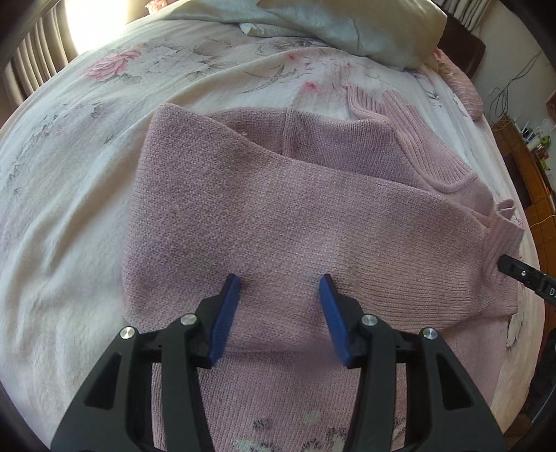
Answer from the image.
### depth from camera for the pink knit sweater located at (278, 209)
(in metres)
0.136 metres

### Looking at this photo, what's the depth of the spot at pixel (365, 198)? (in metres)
0.146 metres

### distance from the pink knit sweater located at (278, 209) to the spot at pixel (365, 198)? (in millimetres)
65 millimetres

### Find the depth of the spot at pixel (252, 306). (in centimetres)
11.6 centimetres

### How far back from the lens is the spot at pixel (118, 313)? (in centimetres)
10.1 centimetres

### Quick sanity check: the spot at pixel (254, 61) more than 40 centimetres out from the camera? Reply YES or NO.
NO

